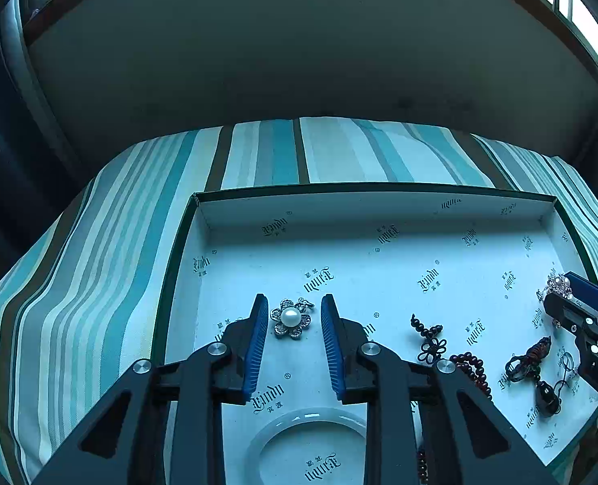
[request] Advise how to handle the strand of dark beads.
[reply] Grip it gently and lift it slowly so the beads don't snag or the strand break.
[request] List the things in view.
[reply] Flower-shaped pearl piece, dark beaded strand, dark tasselled ornament, sparkly ornament, white ring-shaped object, printed box, striped fabric, black gripper fingers, another dark gripper or tool
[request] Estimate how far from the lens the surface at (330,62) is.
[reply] 40.3 centimetres
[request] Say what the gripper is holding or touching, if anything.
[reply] The gripper doesn't appear to be holding anything; its open fingers are on either side of a flower-shaped piece with a pearl-like centre.
